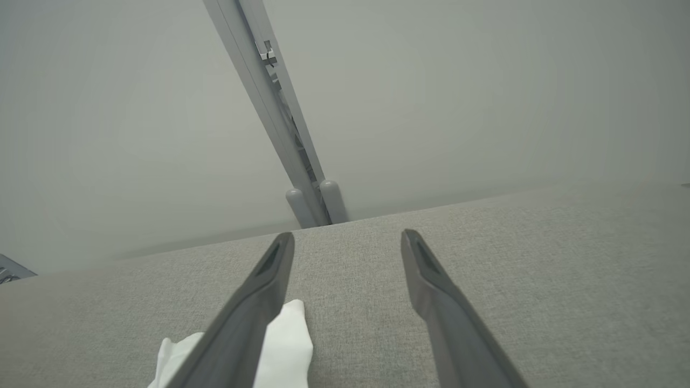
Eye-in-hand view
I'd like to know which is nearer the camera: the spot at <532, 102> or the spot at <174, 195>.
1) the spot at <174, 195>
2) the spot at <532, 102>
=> 2) the spot at <532, 102>
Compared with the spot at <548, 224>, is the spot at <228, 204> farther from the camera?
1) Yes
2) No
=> 1) Yes
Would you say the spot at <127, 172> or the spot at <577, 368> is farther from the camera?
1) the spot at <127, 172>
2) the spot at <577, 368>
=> 1) the spot at <127, 172>
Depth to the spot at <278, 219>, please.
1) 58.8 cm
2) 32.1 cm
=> 1) 58.8 cm
